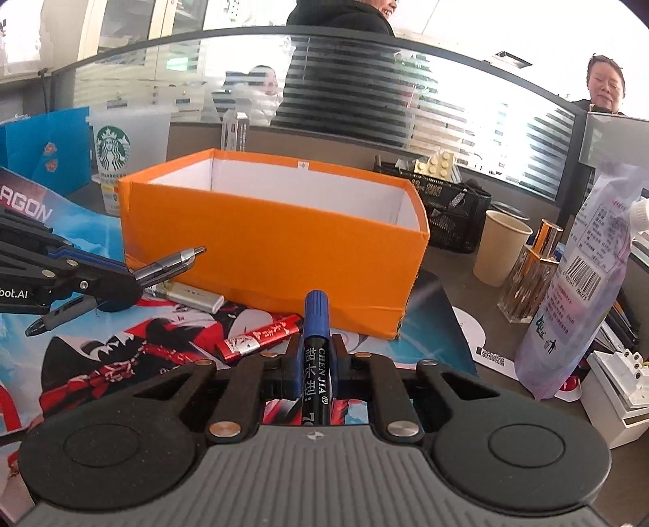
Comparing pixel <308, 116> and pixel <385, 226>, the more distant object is pixel <308, 116>.
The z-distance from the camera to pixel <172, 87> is 21.5 inches.
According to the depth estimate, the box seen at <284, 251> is 9.2 inches from the camera.
